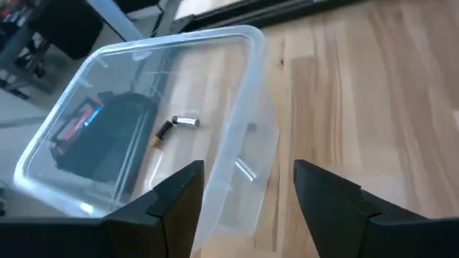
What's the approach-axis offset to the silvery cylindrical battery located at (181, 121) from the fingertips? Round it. 27 cm
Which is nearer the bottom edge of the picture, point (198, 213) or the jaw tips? point (198, 213)
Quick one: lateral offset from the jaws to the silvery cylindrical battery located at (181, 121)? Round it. left 9 cm
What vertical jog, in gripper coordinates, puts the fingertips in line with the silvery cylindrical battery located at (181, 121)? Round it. down 6 cm
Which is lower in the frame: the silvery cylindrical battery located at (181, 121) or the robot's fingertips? the robot's fingertips
